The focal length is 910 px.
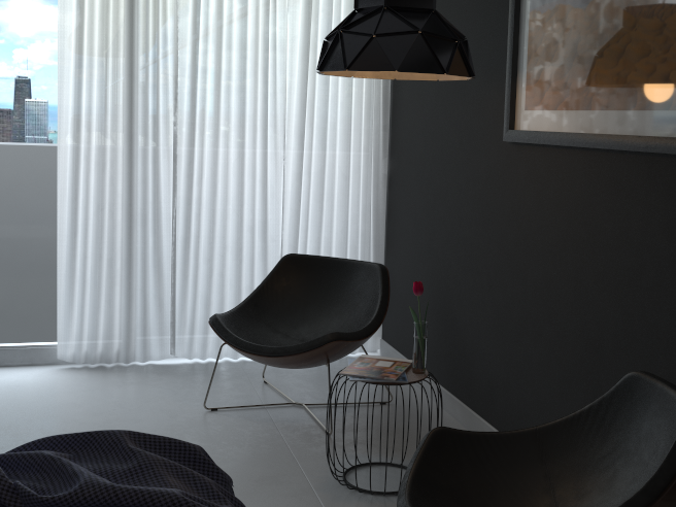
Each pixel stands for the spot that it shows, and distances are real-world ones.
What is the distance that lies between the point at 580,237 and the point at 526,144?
566 mm

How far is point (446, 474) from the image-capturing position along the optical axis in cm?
273

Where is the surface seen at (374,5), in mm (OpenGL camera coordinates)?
(132, 895, -3251)

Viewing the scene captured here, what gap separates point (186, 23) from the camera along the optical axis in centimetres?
494

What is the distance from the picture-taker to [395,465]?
374 centimetres

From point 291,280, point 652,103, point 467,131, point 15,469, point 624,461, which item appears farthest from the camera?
point 291,280

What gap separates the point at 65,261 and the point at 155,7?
4.74 ft

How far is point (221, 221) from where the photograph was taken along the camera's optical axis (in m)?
5.15

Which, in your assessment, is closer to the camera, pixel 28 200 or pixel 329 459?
pixel 329 459

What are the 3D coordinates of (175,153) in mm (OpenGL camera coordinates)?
(-889, 553, -5013)

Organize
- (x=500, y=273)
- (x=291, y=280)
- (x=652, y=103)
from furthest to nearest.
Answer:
(x=291, y=280) → (x=500, y=273) → (x=652, y=103)

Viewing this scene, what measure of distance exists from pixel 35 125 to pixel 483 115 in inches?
96.6

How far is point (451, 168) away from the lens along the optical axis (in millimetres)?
4391

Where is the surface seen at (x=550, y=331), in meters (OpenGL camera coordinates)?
(0.81, -0.30, -3.45)

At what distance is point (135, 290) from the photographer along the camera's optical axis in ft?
16.7

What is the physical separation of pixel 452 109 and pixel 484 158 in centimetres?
46

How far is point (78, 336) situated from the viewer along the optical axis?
5.03 m

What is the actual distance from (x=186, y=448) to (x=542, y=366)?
1735mm

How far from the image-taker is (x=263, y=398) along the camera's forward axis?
181 inches

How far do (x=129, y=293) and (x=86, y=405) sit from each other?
31.8 inches

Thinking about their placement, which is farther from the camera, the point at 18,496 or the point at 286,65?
the point at 286,65

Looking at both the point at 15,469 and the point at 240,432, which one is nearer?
the point at 15,469

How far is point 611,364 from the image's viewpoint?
120 inches
